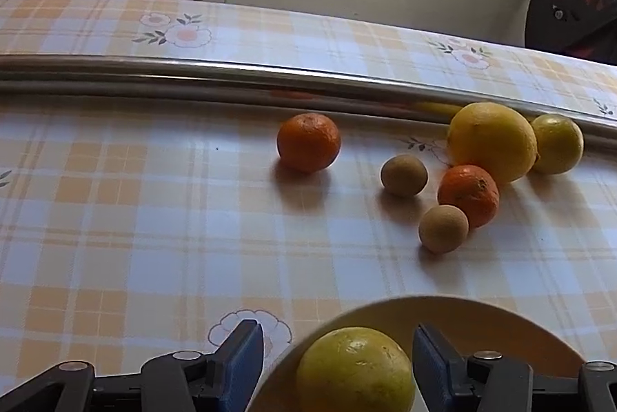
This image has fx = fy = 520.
Q: The small tan round fruit near (x=442, y=231) less wide than 0.016 m? Return JSON.
A: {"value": false}
Q: Need depth of the small tan round fruit near (x=442, y=231) from the camera. Use meters. Return JSON.
A: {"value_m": 0.285}
